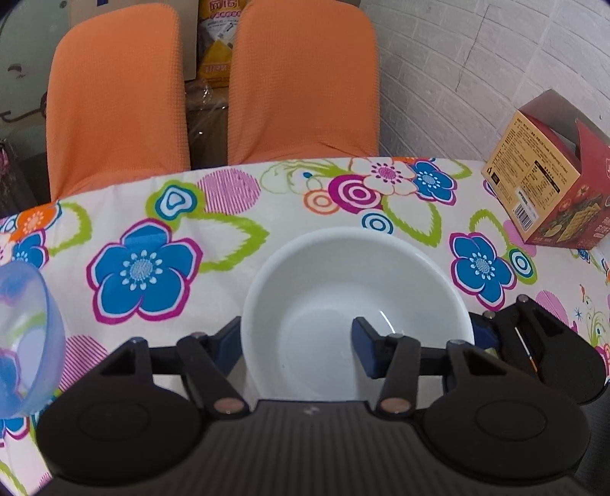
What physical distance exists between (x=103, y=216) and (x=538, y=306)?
322mm

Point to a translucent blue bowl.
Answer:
(23, 336)

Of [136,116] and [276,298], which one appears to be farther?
[136,116]

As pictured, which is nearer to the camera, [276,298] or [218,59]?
[276,298]

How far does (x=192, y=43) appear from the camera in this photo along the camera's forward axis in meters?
0.615

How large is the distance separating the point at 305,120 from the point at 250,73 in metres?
0.179

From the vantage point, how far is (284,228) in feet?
0.704

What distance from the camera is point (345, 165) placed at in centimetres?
27.8

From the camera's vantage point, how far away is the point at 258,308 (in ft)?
0.425

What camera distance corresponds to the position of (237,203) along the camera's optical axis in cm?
22.2

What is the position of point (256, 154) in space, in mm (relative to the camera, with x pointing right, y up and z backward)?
(-139, 235, -636)

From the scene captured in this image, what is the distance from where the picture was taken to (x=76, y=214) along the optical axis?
0.184m

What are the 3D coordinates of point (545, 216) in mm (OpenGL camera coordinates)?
(248, 40, -230)

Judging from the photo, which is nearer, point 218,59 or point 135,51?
point 135,51

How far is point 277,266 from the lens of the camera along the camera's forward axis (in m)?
0.137

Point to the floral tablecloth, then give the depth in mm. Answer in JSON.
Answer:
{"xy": [236, 237], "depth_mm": 202}

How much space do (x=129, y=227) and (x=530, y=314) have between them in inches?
11.15

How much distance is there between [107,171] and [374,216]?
63.6 cm

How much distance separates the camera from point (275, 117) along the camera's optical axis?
0.602m
